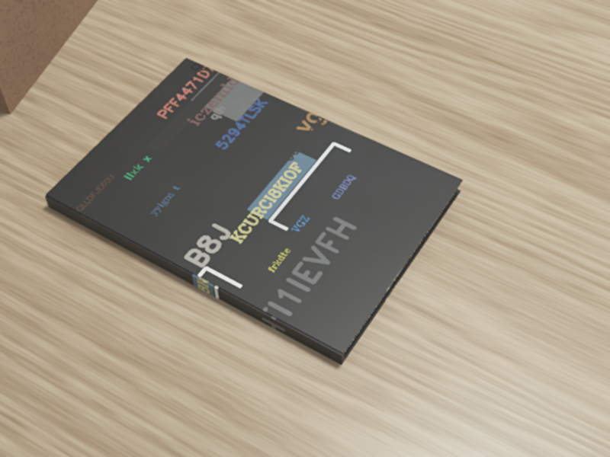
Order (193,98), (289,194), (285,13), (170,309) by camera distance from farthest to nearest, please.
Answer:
(285,13)
(193,98)
(289,194)
(170,309)

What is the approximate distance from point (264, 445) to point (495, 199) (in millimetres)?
188

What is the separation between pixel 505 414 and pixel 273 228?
0.490ft

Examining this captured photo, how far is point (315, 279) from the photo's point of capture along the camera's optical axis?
470 millimetres

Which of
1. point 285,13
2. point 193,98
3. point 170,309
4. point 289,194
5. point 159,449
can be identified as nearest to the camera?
point 159,449

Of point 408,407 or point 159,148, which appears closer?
point 408,407

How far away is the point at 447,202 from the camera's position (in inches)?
19.65

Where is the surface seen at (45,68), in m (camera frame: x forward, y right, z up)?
(0.580, -0.160, 0.098)

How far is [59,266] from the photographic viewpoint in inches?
19.25

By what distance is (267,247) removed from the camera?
482 millimetres

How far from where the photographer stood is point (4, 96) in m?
0.545

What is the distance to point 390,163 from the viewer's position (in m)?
0.516

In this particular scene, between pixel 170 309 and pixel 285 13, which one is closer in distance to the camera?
pixel 170 309

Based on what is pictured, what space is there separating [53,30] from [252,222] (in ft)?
0.632

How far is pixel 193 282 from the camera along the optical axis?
1.571ft

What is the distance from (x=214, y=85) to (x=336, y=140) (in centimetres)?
8.4

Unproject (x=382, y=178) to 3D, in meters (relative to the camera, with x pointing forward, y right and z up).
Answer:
(0.510, 0.042, 0.027)

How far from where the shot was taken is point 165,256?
48.0 centimetres

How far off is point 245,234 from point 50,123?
149 mm

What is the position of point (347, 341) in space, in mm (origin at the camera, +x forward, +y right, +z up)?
(448, 20, -54)

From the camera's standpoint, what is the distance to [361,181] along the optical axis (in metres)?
0.509

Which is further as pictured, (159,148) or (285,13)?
(285,13)

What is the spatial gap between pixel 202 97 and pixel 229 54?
5.1 cm
